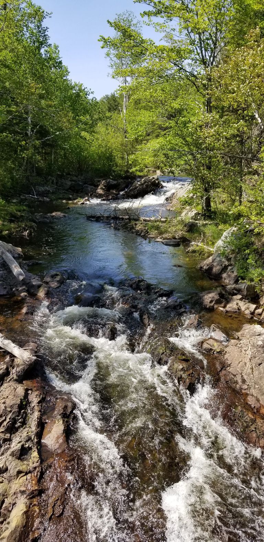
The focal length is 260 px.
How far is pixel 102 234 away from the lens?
65.3 ft

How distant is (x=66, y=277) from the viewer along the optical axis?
13039 millimetres

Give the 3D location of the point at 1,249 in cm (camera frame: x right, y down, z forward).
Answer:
(-595, -99, 1190)

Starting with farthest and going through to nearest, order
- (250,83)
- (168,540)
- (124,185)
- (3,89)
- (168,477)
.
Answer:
(124,185), (3,89), (250,83), (168,477), (168,540)

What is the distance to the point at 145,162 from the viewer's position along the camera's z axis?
17578 mm

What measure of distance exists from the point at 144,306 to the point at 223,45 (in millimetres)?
17058

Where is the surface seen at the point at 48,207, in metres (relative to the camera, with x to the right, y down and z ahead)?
(-8.50, -6.50, 26.80)

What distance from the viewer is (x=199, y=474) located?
514cm

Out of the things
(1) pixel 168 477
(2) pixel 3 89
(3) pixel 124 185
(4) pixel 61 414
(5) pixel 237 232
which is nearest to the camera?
(1) pixel 168 477

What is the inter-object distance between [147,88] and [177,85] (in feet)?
6.50

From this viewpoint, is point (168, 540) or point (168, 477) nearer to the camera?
point (168, 540)

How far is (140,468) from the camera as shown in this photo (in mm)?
5195

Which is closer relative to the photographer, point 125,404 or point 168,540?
point 168,540

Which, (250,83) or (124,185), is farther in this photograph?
(124,185)

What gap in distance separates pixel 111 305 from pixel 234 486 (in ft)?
23.1

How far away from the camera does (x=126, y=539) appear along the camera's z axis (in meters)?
4.21

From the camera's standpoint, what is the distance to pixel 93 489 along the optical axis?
4785 millimetres

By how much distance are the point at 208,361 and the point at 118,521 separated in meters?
4.59

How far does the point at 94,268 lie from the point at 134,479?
10507 millimetres

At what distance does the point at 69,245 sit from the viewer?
1747cm

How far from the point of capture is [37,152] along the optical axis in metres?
32.2

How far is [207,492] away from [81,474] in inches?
92.6

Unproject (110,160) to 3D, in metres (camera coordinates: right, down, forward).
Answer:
(-3.14, -16.17, 38.28)
